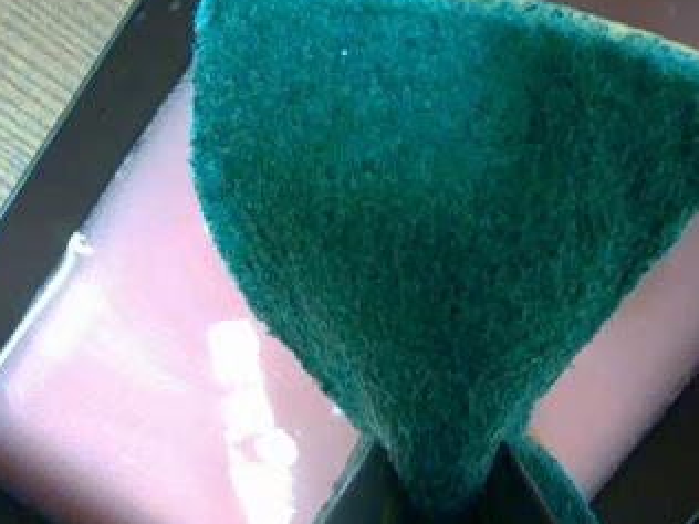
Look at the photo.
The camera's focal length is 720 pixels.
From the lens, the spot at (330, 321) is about 0.081 metres away.
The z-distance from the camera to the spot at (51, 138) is 0.179 metres.
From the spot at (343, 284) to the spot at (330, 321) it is 0.005 metres.
